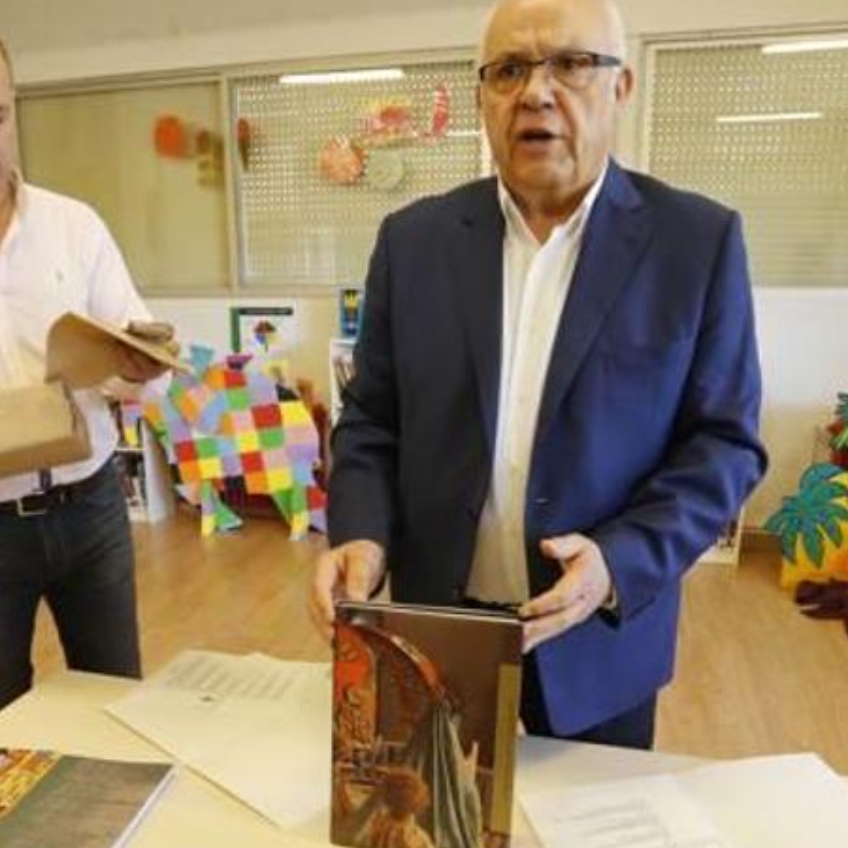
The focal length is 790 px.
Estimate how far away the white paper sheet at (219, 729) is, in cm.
103.4
